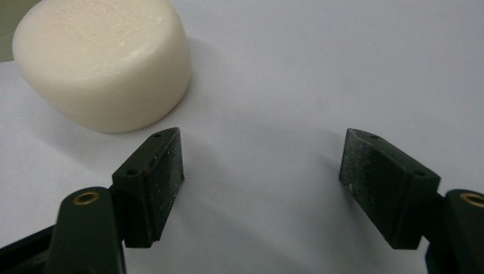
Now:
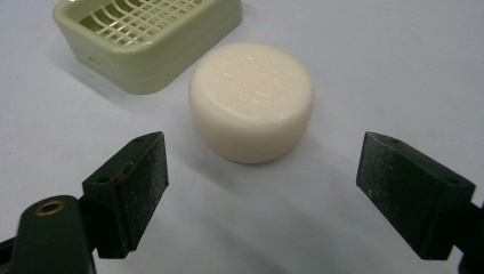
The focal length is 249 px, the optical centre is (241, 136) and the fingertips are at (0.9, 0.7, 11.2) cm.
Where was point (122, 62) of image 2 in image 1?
out of view
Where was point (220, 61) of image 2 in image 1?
[55, 6]
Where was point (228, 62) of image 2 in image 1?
[67, 6]
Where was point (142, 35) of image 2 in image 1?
out of view
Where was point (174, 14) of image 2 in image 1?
out of view
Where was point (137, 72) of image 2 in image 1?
out of view
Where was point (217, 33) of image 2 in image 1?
out of view
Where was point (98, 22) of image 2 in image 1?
out of view
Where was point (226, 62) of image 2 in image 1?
[63, 6]
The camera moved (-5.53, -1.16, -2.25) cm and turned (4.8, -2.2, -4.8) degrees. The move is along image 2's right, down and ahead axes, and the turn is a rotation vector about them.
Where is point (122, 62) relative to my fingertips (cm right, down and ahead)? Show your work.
Match in image 1: out of view, so can't triangulate
Estimated depth: about 14.4 cm
Right of the camera = (x - centre x) * depth / focal length = (122 - 241) * 14.4 / 249 = -6.9 cm
Down from the camera = (y - centre y) * depth / focal length = (62 - 136) * 14.4 / 249 = -4.3 cm
From the fingertips = (right, down, depth) - fingertips = (-6.9, -4.3, 14.4) - (0.9, 0.7, 11.2) = (-7.8, -5.0, 3.2) cm
Between the fingers? no
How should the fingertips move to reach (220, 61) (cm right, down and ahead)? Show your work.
Match in image 1: (55, 6)
Lens distortion: small
With the camera's turn undone = (55, 6) rotated by (-4.8, 2.2, 4.8) degrees = (86, 21)
Parallax in x = 86 - 220 = -134 px
Pixels from centre = 86 - 241 = -155 px
Depth = (focal length * move right - pixels from centre * move ahead) / parallax = (249 * (-5.53) - (-155) * (-2.25)) / (-134) = (-1376.97 - 348.75) / (-134) = -1725.72 / (-134) = 12.9 cm
Right of the camera = (x - centre x) * depth / focal length = (220 - 241) * 12.9 / 249 = -1.1 cm
Down from the camera = (y - centre y) * depth / focal length = (61 - 136) * 12.9 / 249 = -3.9 cm
From the fingertips = (right, down, depth) - fingertips = (-1.1, -3.9, 12.9) - (0.9, 0.7, 11.2) = (-2.0, -4.6, 1.7) cm
Between the fingers? no
